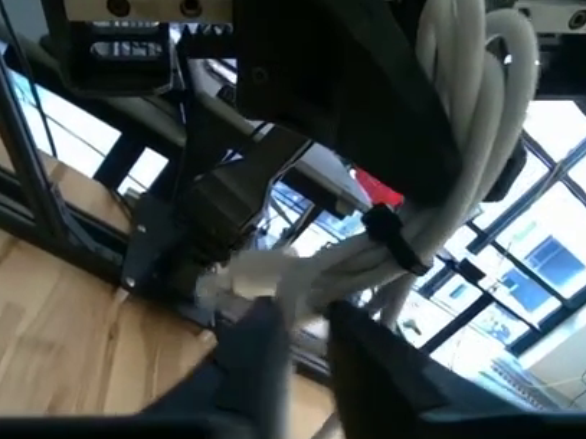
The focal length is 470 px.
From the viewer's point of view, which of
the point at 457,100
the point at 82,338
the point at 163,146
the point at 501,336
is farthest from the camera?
the point at 501,336

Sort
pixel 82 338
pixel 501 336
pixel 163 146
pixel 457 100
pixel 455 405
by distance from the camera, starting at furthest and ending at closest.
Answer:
pixel 501 336
pixel 163 146
pixel 82 338
pixel 457 100
pixel 455 405

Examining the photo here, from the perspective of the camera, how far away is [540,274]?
442.4 cm

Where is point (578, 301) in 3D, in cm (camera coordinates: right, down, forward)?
(261.4, 75.9, 441.4)

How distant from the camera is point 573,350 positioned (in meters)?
4.327

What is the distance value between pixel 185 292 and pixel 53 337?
0.533 feet

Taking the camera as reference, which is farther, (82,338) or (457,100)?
(82,338)

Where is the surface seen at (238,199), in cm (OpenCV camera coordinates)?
(-5.7, -2.0, 47.6)

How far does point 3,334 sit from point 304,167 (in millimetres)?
649

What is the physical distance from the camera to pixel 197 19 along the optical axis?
0.134 m

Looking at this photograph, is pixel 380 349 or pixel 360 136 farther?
pixel 360 136

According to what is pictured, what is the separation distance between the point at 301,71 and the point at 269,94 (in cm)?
1.1

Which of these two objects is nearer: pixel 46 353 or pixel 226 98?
pixel 46 353

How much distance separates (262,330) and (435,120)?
53mm

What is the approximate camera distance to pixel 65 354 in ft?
1.261

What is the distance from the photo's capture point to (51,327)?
1.294 feet

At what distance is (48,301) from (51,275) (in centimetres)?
3.6

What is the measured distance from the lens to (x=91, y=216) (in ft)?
1.729

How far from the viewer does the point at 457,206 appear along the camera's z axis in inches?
3.60

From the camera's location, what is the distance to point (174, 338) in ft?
1.623

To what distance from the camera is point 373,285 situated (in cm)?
10.8

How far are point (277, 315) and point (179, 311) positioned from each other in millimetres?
449

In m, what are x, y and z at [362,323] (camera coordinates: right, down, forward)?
(0.013, 0.019, 0.088)
